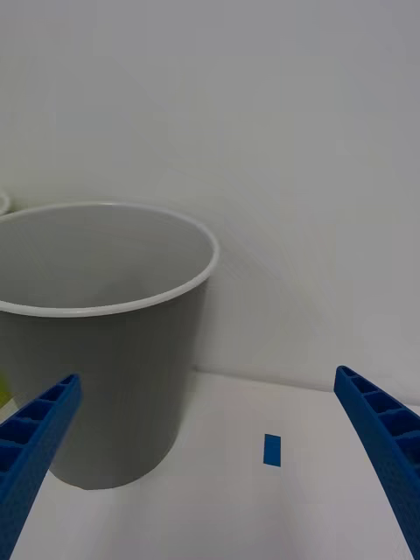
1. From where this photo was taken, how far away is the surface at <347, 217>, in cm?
35.0
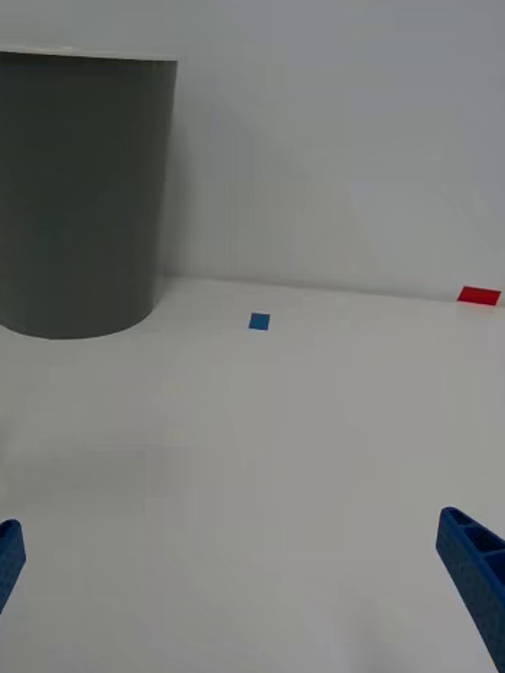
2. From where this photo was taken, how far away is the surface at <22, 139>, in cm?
41.3
